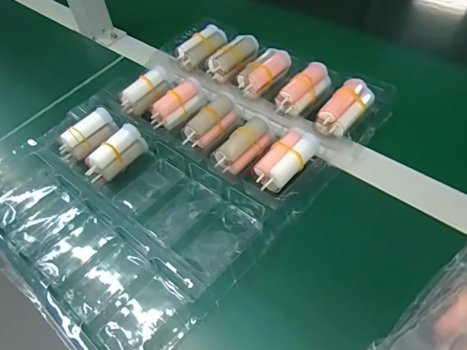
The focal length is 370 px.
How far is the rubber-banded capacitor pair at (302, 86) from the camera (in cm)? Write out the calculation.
Endpoints: (276, 111), (326, 67)
Physical size ≈ 7.3 cm
Apparent size = √((326 - 276)² + (111 - 67)²) = 67 px
Distance from the camera = focal length × physical size / apparent size = 370 × 7.3 / 67 = 40.3 cm
